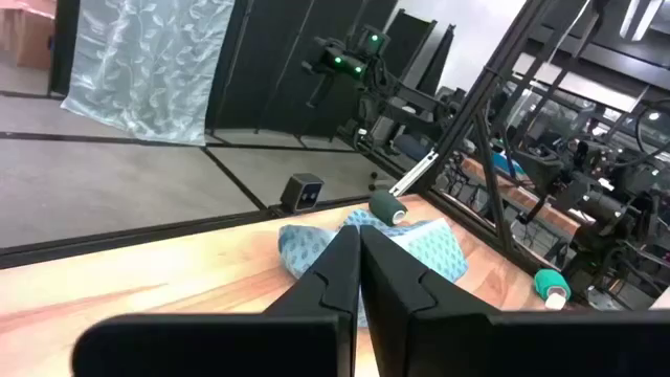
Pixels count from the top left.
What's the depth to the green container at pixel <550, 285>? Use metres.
about 0.61 m

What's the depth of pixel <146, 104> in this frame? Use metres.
about 2.06 m

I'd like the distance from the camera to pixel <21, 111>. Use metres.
about 1.75 m

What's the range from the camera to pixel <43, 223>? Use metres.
about 1.25 m

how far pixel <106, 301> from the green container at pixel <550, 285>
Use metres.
about 0.67 m

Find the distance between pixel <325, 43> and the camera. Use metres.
about 0.88 m

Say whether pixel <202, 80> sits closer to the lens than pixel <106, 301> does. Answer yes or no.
no

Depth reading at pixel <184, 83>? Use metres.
about 2.11 m

